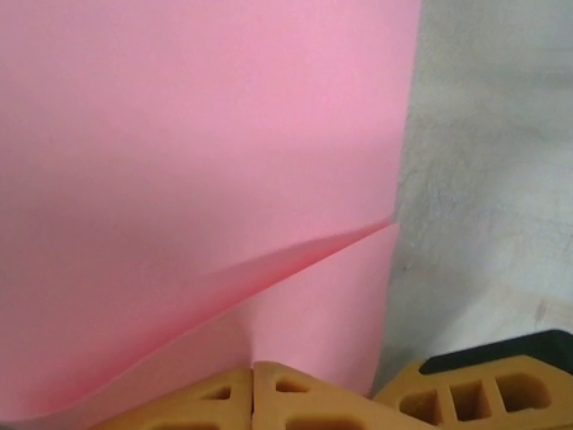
How far into the scene is the spot at x=197, y=204, counting from the camera? -> 7.7 cm
Depth estimate for the spot at x=133, y=79, please. -> 6.4 cm
The paper located at x=149, y=133 further away than the spot at x=400, y=15? (yes/no) -> no
